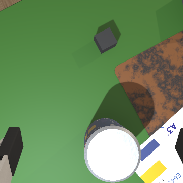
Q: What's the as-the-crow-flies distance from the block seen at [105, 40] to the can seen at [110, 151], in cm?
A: The distance is about 18.4 cm.
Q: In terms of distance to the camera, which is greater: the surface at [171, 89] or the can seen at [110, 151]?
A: The surface at [171, 89], it's more distant.
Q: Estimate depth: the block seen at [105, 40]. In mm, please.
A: 367 mm from the camera.
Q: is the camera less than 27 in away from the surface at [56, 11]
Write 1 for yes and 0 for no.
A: 1
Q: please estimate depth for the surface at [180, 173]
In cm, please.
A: About 39.0 cm from the camera.
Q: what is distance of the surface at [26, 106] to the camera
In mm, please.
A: Roughly 388 mm.
